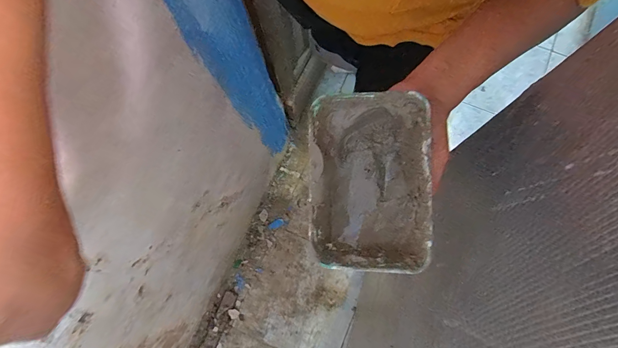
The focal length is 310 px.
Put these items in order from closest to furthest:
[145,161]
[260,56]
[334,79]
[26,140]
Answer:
[26,140] → [145,161] → [260,56] → [334,79]

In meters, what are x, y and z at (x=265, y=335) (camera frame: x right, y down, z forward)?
(-0.155, 0.588, 1.124)

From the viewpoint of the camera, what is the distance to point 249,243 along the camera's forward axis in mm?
1207

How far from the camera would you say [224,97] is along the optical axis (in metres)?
0.691

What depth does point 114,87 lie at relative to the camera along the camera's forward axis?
42.5 cm

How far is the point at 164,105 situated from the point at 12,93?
0.365 metres

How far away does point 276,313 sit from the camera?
1.138m

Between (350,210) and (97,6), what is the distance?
0.367m

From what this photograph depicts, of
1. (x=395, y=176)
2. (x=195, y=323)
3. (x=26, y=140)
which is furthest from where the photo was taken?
(x=195, y=323)

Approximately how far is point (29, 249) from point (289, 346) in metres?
1.078

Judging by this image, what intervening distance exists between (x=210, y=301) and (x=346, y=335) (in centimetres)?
51.0

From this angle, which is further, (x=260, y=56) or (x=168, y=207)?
(x=260, y=56)

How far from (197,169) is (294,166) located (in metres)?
0.592

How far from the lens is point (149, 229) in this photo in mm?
620

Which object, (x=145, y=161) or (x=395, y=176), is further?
(x=145, y=161)

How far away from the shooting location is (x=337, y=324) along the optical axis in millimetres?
1101

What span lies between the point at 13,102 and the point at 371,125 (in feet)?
0.902

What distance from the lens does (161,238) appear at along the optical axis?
0.675m

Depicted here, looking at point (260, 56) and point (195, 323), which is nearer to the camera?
point (260, 56)

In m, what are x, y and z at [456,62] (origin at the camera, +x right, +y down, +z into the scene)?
(0.151, -0.114, 0.308)

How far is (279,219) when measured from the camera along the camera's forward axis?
1224mm

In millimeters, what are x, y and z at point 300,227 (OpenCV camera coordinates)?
(-31, 211, 1210)

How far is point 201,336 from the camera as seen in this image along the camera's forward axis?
111.5 centimetres
